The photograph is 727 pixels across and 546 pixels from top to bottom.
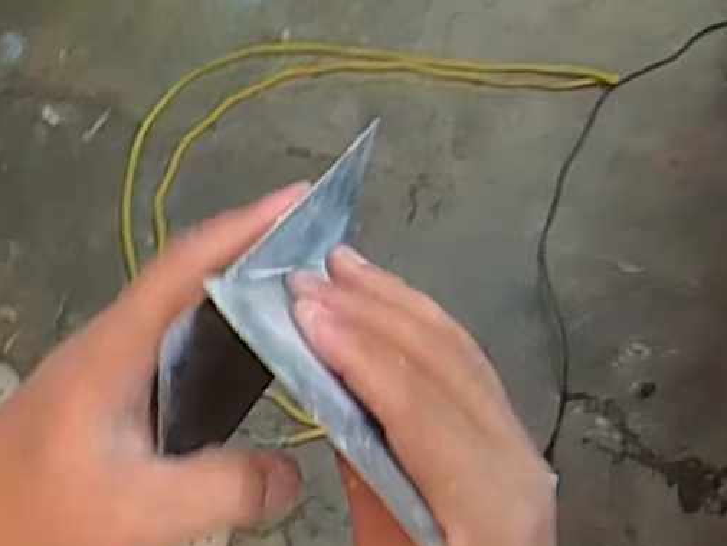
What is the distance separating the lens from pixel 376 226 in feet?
4.929

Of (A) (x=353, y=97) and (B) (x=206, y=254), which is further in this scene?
(A) (x=353, y=97)

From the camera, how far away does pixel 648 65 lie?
5.369ft

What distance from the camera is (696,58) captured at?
1662 millimetres

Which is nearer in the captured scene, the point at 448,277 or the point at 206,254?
the point at 206,254

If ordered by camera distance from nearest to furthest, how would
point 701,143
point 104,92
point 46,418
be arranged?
point 46,418, point 104,92, point 701,143

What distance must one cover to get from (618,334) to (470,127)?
44.5cm

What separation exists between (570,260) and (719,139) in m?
0.329

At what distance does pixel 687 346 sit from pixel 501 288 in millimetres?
356

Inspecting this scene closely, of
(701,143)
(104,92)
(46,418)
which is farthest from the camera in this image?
(701,143)

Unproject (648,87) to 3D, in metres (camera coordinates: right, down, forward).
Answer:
(0.496, -0.319, 1.620)

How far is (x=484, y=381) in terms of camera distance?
0.269 m

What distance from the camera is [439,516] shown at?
0.248m

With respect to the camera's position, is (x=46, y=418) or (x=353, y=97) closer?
(x=46, y=418)

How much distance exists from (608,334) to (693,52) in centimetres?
53.3

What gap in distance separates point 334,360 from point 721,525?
154.1 cm

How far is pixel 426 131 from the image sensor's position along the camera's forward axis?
1.524m

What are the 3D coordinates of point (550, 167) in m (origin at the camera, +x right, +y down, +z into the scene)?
(0.320, -0.176, 1.563)

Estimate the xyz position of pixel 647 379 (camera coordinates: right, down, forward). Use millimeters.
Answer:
(497, 191, 1557)

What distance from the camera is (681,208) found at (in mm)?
1581

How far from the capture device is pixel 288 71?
1489 mm

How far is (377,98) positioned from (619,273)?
20.42 inches

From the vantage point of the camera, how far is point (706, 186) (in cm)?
158.4
